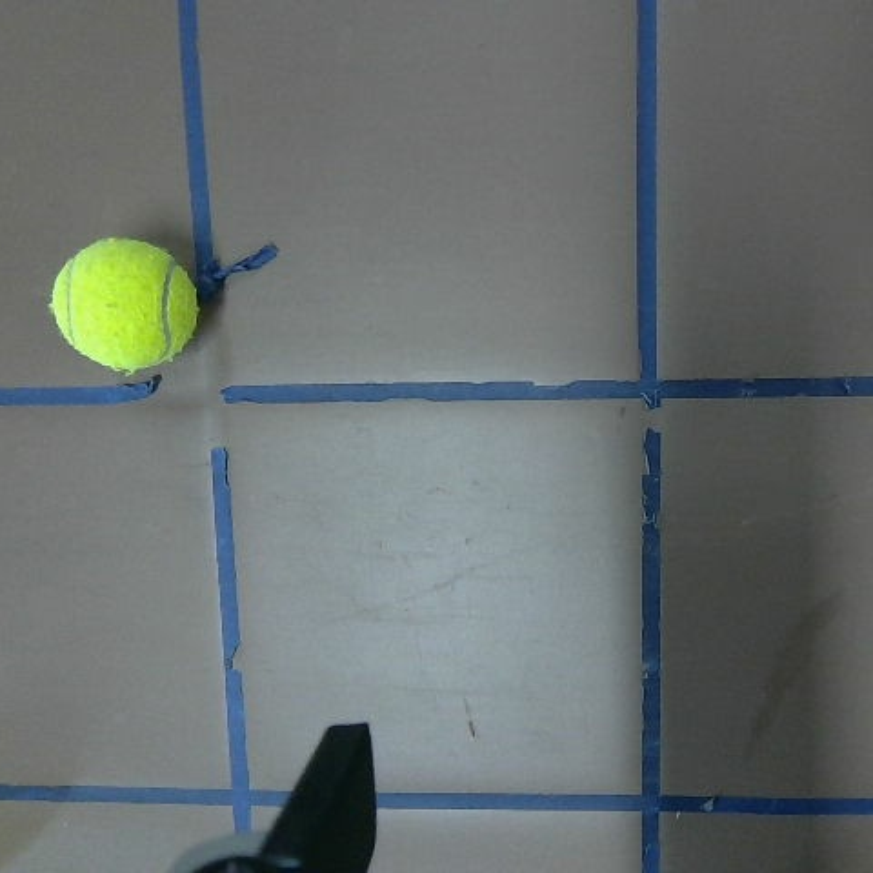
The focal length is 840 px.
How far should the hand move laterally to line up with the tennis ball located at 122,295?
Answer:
Left: 0.222 m.
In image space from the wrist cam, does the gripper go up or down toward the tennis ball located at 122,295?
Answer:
Up.
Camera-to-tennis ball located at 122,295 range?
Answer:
Approx. 0.405 m.
